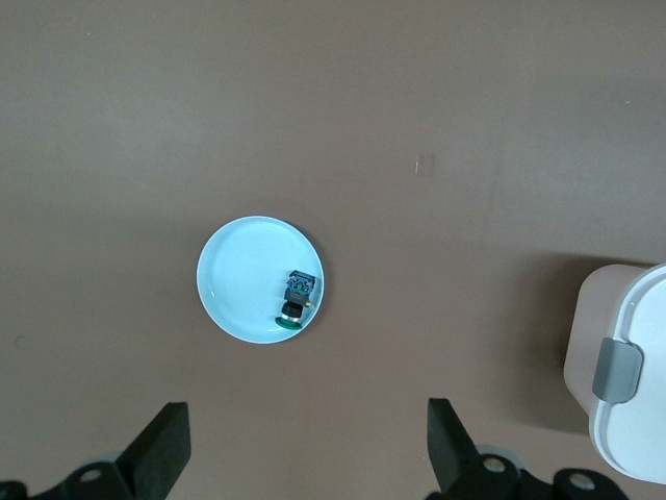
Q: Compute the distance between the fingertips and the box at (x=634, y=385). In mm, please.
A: approx. 417 mm
